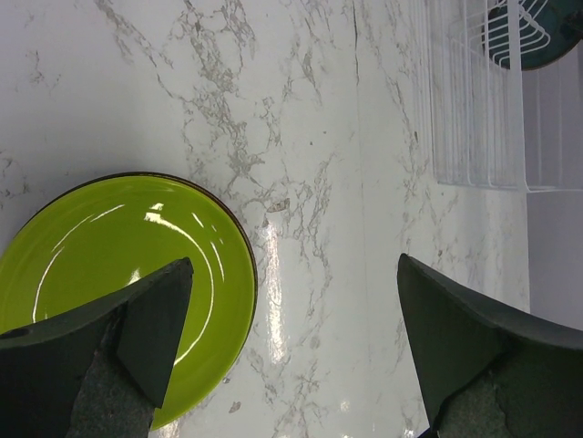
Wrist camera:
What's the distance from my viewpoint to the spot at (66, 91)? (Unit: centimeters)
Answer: Approximately 21.2cm.
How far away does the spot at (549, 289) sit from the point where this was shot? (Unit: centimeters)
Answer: 74.8cm or so.
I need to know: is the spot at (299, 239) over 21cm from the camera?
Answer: Yes
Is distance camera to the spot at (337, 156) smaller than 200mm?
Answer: No
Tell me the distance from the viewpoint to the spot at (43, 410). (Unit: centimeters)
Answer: About 6.5cm.
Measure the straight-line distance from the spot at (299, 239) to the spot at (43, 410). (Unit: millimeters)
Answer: It's about 268mm.
